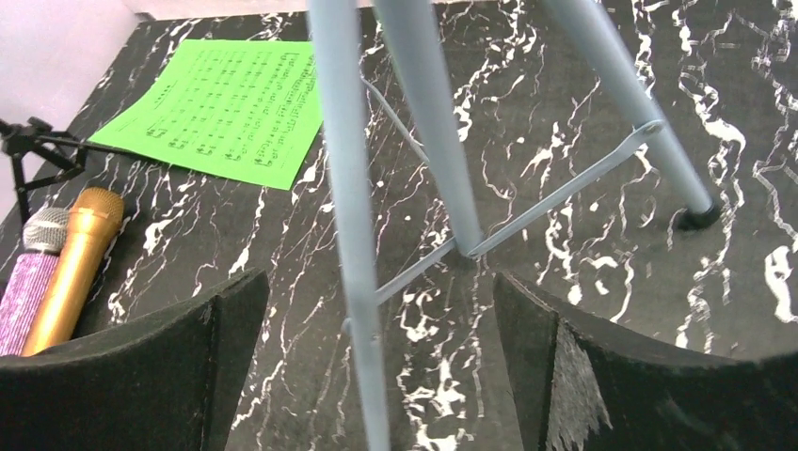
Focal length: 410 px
**In this wrist-cam shot, is the gold microphone right of the fingers? Reply YES or NO.**
NO

**After a 0.3 m push forward along its pointing axis, is the end effector still shy of the gold microphone? Reply YES or NO.**
NO

